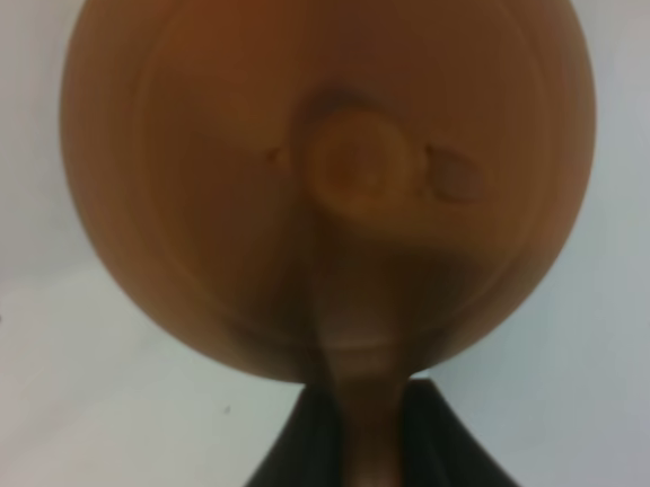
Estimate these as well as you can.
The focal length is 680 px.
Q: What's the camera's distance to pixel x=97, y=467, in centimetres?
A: about 22.5 cm
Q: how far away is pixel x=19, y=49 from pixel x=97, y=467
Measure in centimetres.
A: about 14.3 cm
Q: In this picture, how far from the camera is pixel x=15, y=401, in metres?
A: about 0.182 m
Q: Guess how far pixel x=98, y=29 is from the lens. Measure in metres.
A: about 0.144 m
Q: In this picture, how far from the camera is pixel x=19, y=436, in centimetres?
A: about 19.0 cm
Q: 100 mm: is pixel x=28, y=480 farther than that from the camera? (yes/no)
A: yes
